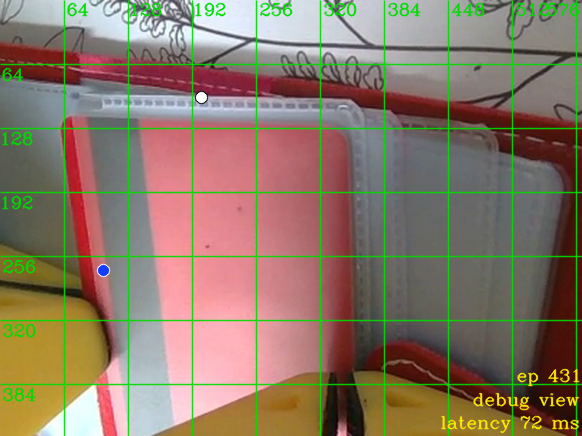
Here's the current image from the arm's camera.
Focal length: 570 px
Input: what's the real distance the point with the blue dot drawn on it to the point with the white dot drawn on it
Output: My estimate is 1.6 inches.
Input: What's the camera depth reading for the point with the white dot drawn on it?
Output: The depth is 3.6 inches.
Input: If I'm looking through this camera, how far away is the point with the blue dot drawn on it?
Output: It's roughly 4.4 inches from the lens.
